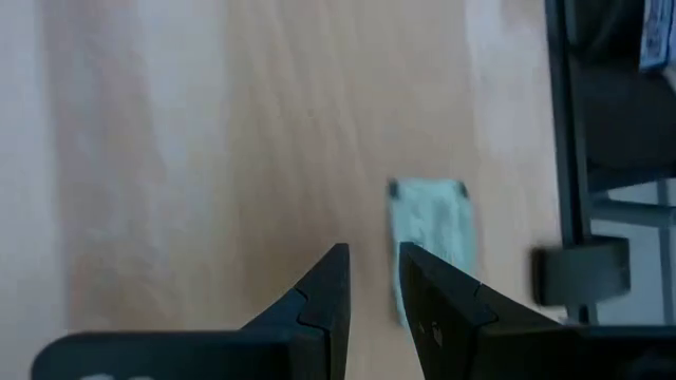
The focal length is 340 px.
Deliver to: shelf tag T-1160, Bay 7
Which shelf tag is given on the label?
The shelf tag is T-1160.
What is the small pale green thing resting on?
A light wooden surface
What's the camera depth reading for the spot at x=467, y=38? (Unit: cm) Tell me briefly.
Its depth is about 14.3cm.
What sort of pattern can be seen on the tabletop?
Faint wood grain streaks
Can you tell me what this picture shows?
A robot's black gripper fingers are held over a light wooden surface with a small pale green item on it, and dark equipment stands at the right.
Compute the depth of the spot at x=155, y=165 in camera coordinates. (Unit: cm) Tell me briefly.
10.3cm or so.
